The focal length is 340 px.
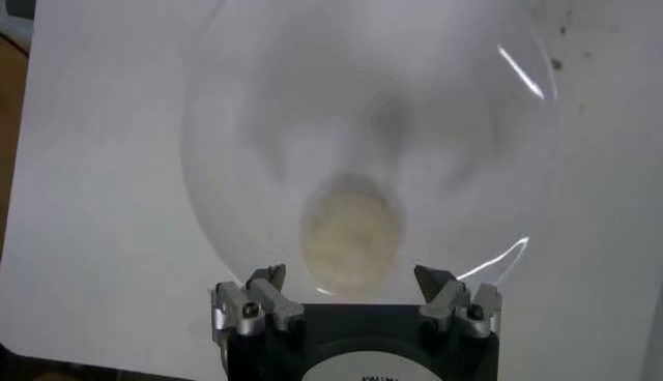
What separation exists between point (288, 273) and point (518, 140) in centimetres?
24.0

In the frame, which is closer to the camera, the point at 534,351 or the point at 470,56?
the point at 470,56

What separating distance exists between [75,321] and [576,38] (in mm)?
519

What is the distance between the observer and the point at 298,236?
11.97 inches

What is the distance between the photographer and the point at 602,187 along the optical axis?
31.8cm

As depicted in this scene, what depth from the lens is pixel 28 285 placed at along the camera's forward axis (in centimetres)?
29.5

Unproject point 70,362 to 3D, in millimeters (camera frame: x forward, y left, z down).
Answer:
(302, 237, 153)

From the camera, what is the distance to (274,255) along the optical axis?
0.304m

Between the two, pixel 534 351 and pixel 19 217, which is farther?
pixel 534 351

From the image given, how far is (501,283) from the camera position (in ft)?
1.049

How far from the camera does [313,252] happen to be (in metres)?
0.306

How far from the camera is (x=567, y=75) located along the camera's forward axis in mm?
308

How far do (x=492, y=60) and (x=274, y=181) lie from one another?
0.218 metres

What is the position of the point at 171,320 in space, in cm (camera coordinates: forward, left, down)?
(30.3, 14.8, 11.6)

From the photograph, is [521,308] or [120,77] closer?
[120,77]

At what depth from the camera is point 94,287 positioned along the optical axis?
0.298 meters

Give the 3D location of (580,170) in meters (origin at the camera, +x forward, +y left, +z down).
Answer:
(0.316, -0.230, -0.020)

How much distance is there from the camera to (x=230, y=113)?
0.927 ft

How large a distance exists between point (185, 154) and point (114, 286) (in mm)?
136

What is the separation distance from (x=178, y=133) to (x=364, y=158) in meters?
0.163

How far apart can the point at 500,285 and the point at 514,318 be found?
0.119 ft
